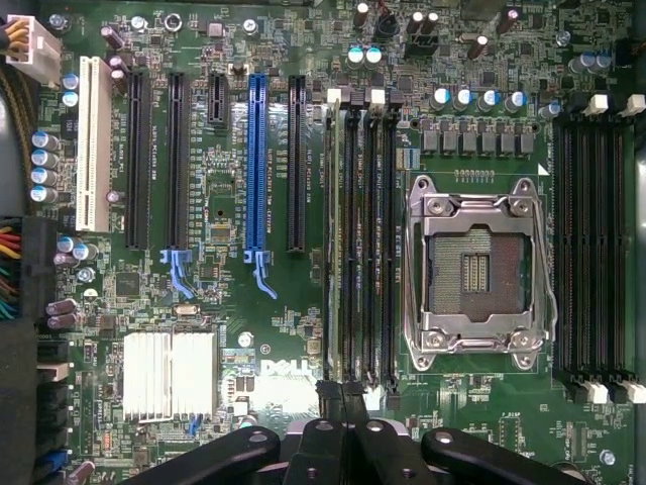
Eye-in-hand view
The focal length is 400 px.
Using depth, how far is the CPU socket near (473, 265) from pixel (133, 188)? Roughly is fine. About 18 centimetres.
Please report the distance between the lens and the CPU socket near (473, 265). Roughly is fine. About 21 centimetres.
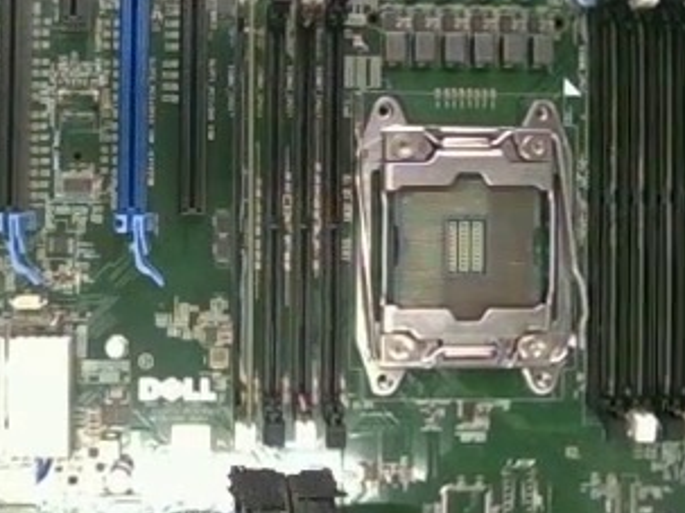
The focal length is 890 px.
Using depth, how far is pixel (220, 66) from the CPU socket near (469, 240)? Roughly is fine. About 11 centimetres.
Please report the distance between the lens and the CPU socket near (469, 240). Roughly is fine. About 32 centimetres.
